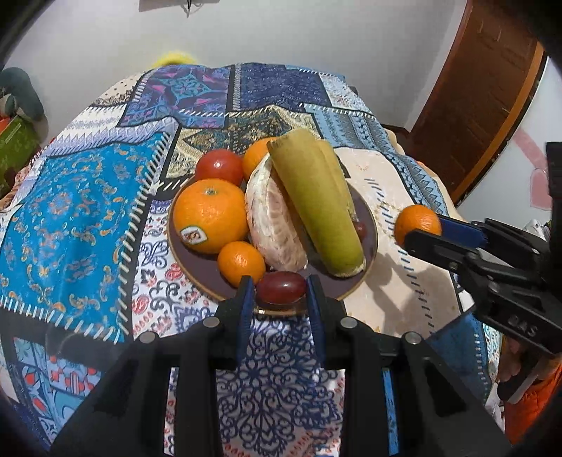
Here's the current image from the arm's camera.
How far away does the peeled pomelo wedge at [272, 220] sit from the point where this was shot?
The camera is 14.3 centimetres from the peeled pomelo wedge at [272, 220].

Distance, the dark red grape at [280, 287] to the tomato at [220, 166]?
~12.2 centimetres

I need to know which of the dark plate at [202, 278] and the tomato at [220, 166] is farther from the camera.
That's the tomato.

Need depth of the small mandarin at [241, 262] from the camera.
13.3 centimetres, roughly.

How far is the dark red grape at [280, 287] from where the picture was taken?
It's roughly 11.3 centimetres from the lens.

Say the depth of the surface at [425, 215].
It's 11.9 centimetres away.

